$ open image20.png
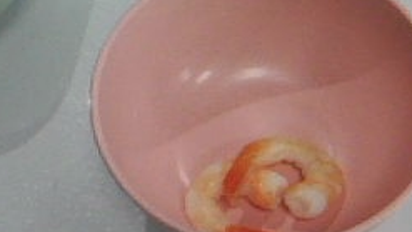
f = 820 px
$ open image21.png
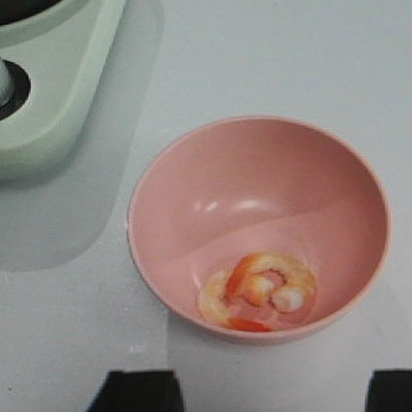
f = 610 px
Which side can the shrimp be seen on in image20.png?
right

